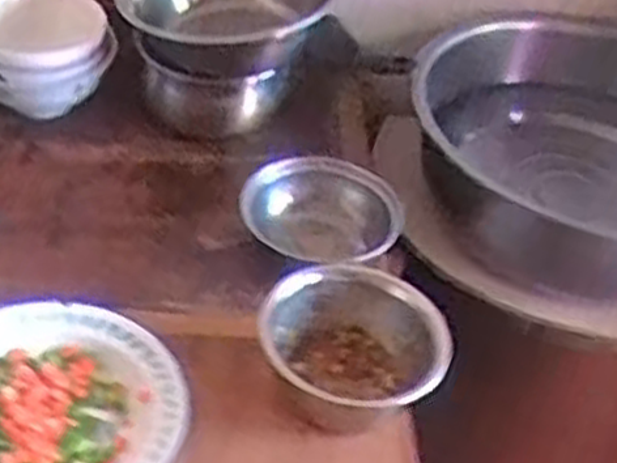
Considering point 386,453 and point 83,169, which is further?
point 83,169

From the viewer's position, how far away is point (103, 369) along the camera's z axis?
0.77 metres

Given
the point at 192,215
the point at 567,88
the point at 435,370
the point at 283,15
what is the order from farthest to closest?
the point at 567,88, the point at 283,15, the point at 192,215, the point at 435,370

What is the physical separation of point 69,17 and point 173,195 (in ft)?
0.71

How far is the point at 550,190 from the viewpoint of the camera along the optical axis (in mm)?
1074

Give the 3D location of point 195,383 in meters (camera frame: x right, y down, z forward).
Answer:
(-0.085, 0.114, 0.767)

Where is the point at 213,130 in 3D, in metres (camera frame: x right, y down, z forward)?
(-0.096, -0.103, 1.036)

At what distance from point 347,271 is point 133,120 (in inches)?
12.68

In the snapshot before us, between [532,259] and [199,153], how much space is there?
0.34 metres

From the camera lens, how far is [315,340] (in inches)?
31.37

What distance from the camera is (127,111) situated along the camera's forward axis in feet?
3.29

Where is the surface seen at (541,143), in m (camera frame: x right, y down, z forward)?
(0.249, -0.095, 1.117)

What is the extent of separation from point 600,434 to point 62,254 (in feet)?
2.17

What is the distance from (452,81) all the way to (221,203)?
0.37 m

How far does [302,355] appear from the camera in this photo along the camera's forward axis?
0.79 meters

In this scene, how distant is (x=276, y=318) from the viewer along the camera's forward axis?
78.6cm

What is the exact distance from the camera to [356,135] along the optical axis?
110.1cm

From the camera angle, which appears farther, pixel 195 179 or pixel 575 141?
pixel 575 141

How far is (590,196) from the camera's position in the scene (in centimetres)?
109.6

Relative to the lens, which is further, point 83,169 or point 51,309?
point 83,169

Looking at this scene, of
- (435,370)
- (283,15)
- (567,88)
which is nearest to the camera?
(435,370)

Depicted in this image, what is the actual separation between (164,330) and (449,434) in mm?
509

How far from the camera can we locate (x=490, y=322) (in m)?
1.04
